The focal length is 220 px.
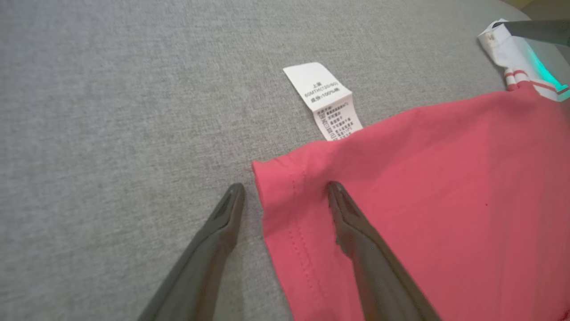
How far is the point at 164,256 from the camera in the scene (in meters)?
0.084

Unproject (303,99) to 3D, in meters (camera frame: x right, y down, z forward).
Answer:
(0.010, -0.040, 0.123)

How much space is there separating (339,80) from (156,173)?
0.376 ft

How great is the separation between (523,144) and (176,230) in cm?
25.5

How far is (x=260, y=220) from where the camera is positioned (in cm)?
9.9

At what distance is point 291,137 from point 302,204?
3.5 centimetres

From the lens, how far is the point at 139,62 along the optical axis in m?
0.104

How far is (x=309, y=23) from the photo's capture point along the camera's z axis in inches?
5.76

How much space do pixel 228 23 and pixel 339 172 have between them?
0.355ft

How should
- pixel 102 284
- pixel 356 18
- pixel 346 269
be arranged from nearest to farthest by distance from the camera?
1. pixel 102 284
2. pixel 346 269
3. pixel 356 18

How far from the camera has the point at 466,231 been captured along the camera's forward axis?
123 mm

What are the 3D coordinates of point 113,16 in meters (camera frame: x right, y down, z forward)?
(-0.090, -0.080, 0.108)

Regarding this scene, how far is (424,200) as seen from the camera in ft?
0.401

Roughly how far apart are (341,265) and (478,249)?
0.090m

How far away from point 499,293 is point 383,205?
8.7 centimetres

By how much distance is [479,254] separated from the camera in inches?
4.76

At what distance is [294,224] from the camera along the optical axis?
0.100m

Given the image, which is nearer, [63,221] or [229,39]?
[63,221]

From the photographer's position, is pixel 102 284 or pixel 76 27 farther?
pixel 76 27

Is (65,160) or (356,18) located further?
(356,18)

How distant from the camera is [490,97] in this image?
159 millimetres

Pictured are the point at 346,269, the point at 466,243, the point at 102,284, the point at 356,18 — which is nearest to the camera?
the point at 102,284

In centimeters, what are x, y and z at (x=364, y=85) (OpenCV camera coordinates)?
(5.2, -5.5, 14.1)
